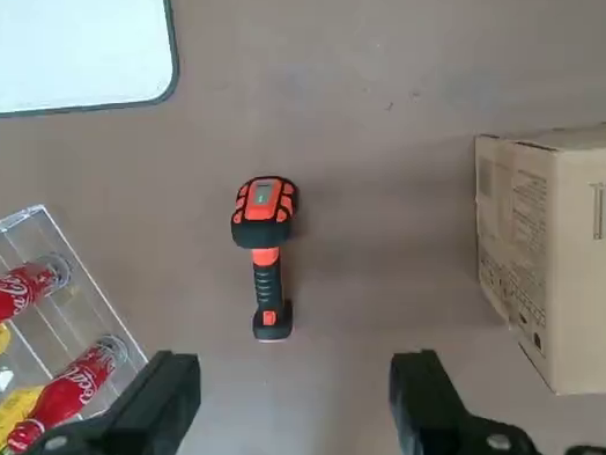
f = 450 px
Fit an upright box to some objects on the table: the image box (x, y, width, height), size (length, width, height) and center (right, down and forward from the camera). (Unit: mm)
orange black power drill: [231, 176, 67, 166]; [190, 69, 99]; [-35, 37, 551] mm

